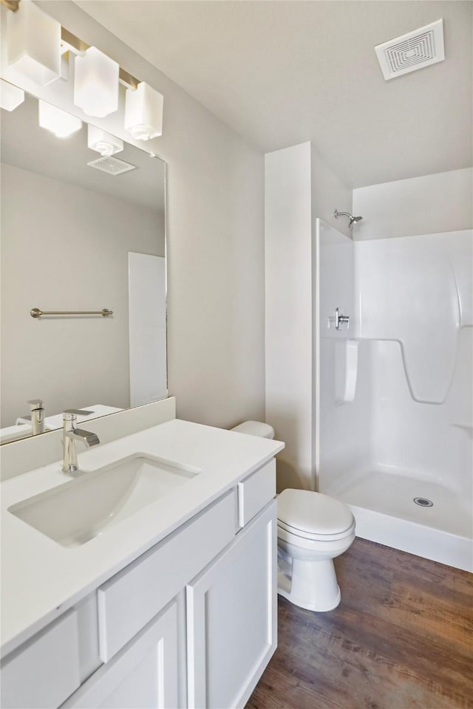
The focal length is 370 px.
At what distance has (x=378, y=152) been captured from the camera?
7.77ft

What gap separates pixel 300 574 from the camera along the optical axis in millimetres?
1734

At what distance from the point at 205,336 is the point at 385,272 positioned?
176 centimetres

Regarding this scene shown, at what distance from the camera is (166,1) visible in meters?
1.23

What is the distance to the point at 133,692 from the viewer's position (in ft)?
2.50

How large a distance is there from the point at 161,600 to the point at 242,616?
453mm

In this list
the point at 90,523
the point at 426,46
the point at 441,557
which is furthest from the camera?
the point at 441,557

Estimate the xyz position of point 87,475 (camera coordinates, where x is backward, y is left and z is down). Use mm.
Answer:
(-1075, 436, 353)

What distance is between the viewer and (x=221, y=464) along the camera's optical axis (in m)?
1.15

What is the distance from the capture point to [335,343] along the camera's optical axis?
2.59 meters

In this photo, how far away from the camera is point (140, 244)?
1.48m

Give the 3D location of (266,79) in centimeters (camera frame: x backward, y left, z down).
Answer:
(-164, -13, -123)

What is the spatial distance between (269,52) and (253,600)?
2037 mm

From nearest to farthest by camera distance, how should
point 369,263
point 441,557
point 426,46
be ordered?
point 426,46 < point 441,557 < point 369,263

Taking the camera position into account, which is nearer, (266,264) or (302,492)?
(302,492)

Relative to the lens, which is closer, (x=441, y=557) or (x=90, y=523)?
(x=90, y=523)

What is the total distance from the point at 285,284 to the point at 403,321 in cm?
113

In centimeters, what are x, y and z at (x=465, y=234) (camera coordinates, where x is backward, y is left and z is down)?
(-255, -159, -83)

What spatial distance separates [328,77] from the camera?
1.64 metres

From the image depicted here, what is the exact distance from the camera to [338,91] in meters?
1.74

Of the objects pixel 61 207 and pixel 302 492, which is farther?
pixel 302 492

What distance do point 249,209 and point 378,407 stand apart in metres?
1.87

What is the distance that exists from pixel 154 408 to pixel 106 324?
413mm
